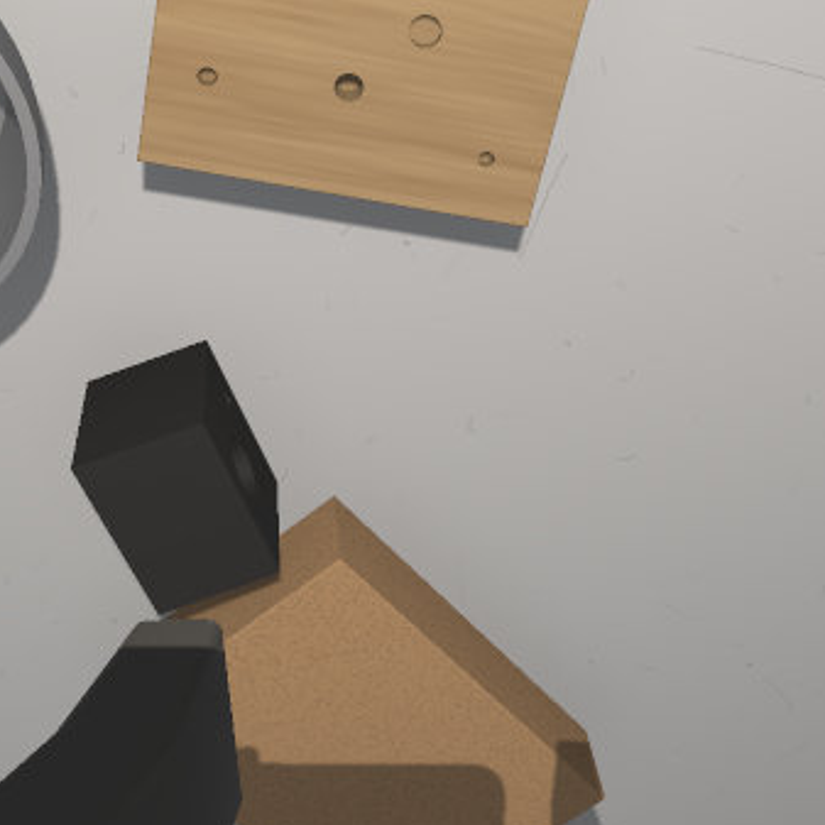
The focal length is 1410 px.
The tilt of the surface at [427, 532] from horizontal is 0°.
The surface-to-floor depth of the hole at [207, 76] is 0.5 cm.
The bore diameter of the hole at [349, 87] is 0.9 cm.
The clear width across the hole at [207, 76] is 0.6 cm.
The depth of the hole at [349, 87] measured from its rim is 1.0 cm.
